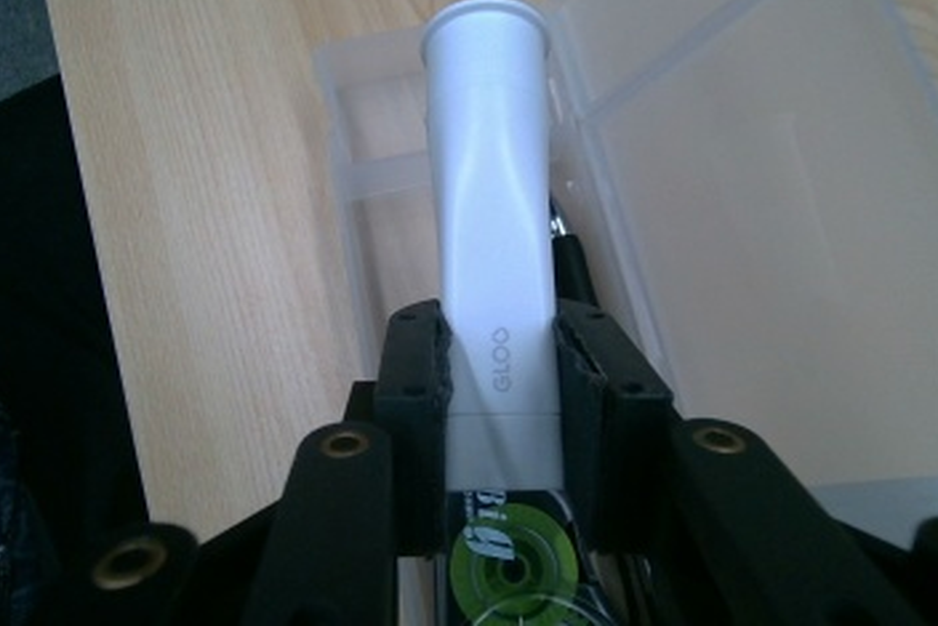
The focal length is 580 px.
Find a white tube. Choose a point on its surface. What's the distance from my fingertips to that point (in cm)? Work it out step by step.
Where the fingertips would meet: at (492, 350), depth ≈ 11.2 cm
White tube: at (483, 35), depth ≈ 11.2 cm
Forward = object depth - fingertip depth = 11.2 - 11.2 = 0.0 cm
Right of the fingertips ≈ -0.2 cm
Down from the fingertips ≈ -6.1 cm
Straight-line distance = √(forward² + right² + down²) = √(0.0² + (-0.2)² + (-6.1)²) = 6.1 cm
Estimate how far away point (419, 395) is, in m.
0.077
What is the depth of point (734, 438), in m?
0.071
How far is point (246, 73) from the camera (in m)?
0.192
